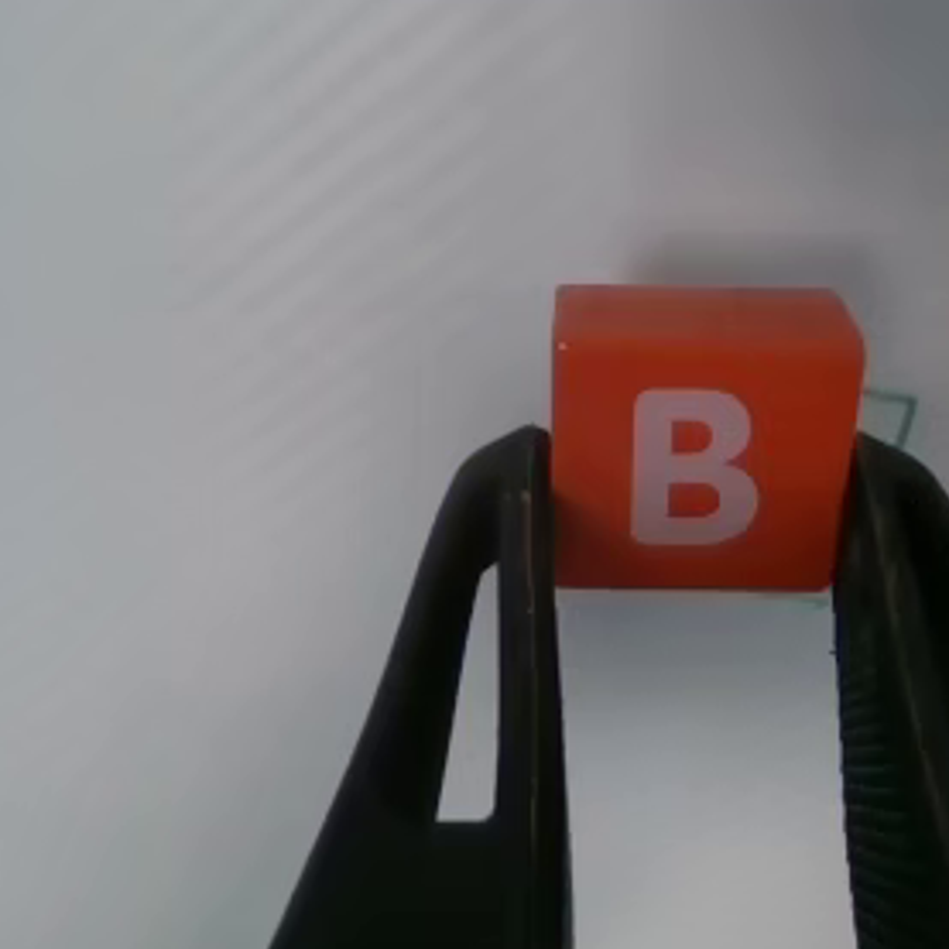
Would a 5 cm slot accommodate the block at 704,409 widthwise?
Yes.

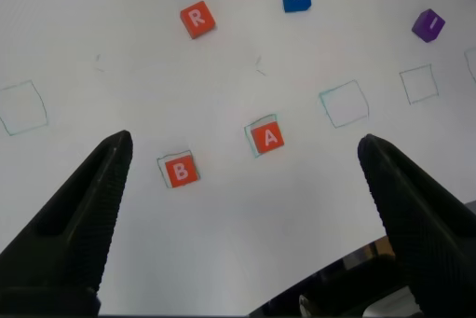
Would a 5.7 cm slot accommodate the purple block at 428,24 widthwise?
Yes.

